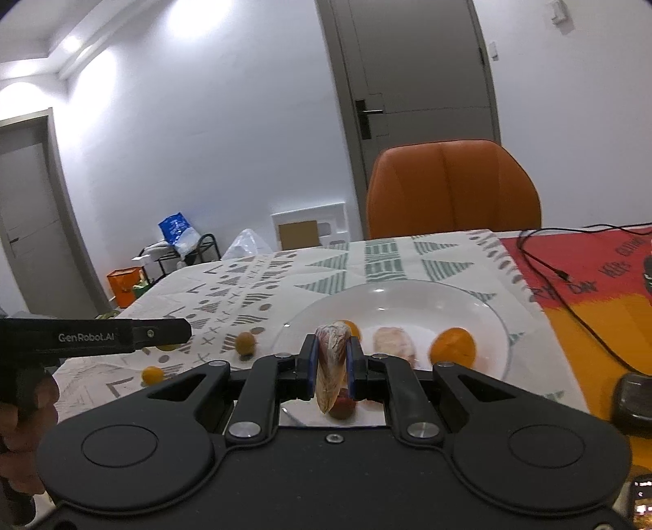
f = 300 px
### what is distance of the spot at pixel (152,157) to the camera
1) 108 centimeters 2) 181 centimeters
2

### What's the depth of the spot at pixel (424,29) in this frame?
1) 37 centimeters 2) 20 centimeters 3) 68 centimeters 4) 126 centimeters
4

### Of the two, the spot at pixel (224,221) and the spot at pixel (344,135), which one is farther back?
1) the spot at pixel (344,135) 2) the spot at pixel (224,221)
2

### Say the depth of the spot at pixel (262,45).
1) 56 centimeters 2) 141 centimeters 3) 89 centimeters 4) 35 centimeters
2

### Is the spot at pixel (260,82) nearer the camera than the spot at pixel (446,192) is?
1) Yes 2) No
2

